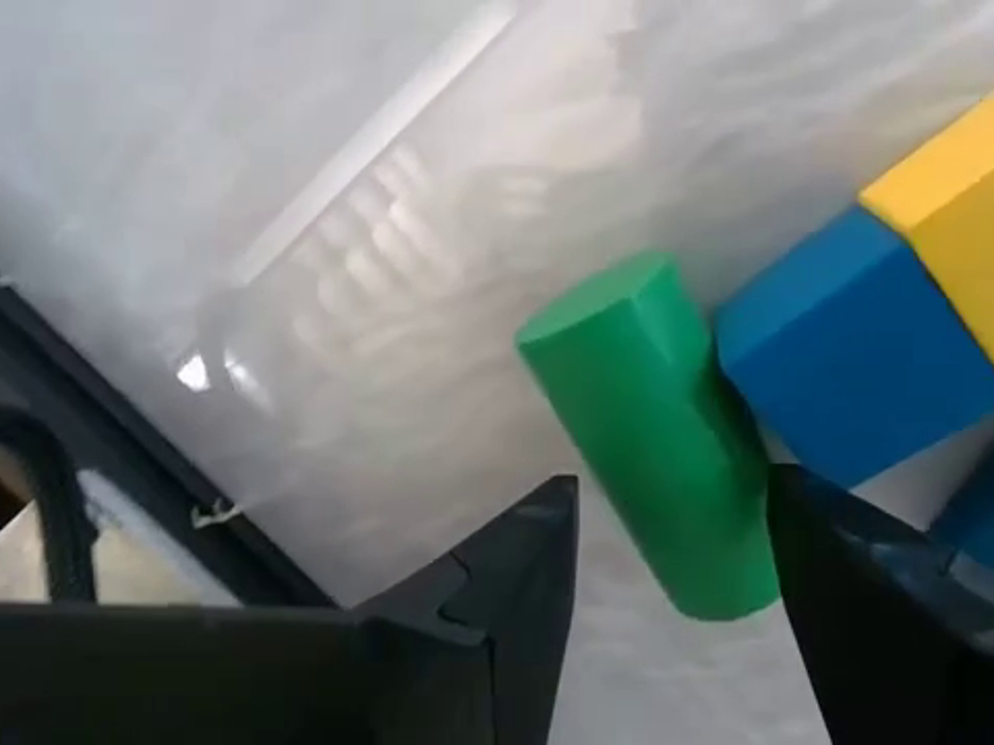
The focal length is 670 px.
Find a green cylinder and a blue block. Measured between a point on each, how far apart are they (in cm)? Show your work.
Green cylinder: pixel (616, 350), depth ≈ 9.9 cm
Blue block: pixel (860, 371), depth ≈ 9.5 cm
Gap across the image ≈ 3.5 cm
Depth gap = 9.9 - 9.5 = 0.4 cm
Total distance = sqrt(gap across the image^2 + depth gap^2) = sqrt(3.5^2 + 0.4^2) = 3.5 cm
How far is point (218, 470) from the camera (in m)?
0.16
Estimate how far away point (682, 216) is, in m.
0.12
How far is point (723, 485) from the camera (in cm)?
10.7
